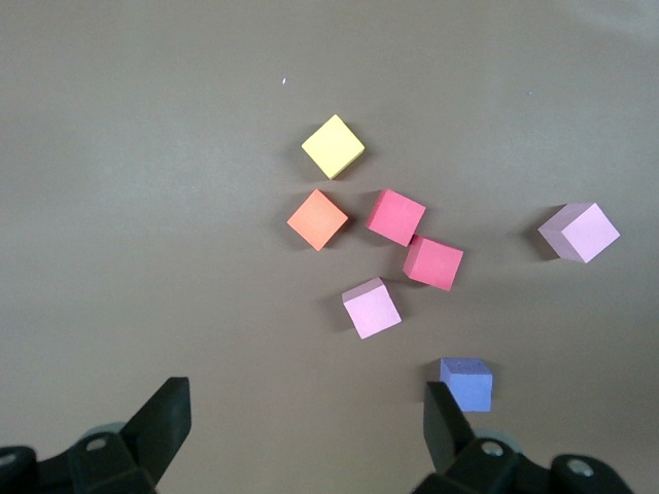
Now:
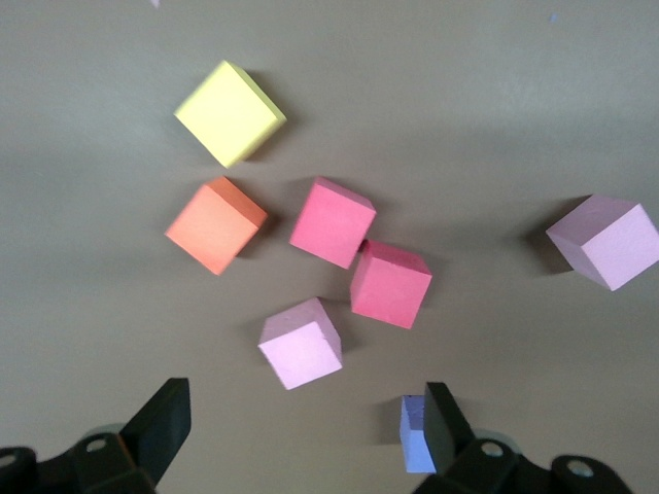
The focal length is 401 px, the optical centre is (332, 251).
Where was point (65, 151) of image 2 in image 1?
[214, 172]
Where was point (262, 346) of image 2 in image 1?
[345, 304]
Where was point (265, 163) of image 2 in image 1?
[348, 181]
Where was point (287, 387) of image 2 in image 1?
[362, 336]
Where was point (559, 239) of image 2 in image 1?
[546, 231]
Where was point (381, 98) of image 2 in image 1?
[424, 140]
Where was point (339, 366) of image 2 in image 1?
[399, 320]
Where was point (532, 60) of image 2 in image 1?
[520, 117]
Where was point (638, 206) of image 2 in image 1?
[595, 204]
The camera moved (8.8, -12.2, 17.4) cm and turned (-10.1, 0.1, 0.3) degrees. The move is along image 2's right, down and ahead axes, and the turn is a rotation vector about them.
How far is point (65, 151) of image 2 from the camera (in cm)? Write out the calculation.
Same point in image 1: (214, 172)
Lens distortion: small
Without the rotation = (214, 172) rotated by (10.1, -0.1, -0.3) degrees = (206, 96)
Parallax in x = 206 - 65 = 141 px
Pixels from centre = 206 - 332 = -126 px
Depth = (focal length * move right - pixels from centre * move ahead) / parallax = (401 * 8.8 - (-126) * 17.4) / 141 = (3528.8 - (-2192.4)) / 141 = 5721.2 / 141 = 40.6 cm
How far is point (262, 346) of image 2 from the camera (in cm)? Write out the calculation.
Same point in image 1: (345, 304)
Lens distortion: small
Without the rotation = (345, 304) rotated by (10.1, -0.1, -0.3) degrees = (344, 233)
Parallax in y = 233 - 346 = -113 px
Pixels from centre = 233 - 251 = -18 px
Depth = (focal length * move down - pixels from centre * move ahead) / parallax = (401 * (-12.2) - (-18) * 17.4) / (-113) = (-4892.2 - (-313.2)) / (-113) = -4579 / (-113) = 40.5 cm
